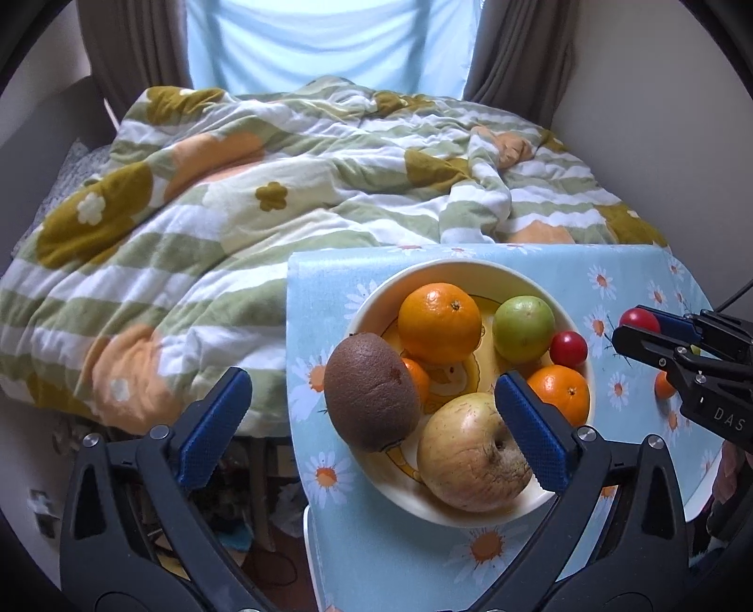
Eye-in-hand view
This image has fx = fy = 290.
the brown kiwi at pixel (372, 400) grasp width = 5 cm
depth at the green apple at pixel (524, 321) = 18 cm
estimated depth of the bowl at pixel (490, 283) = 23 cm
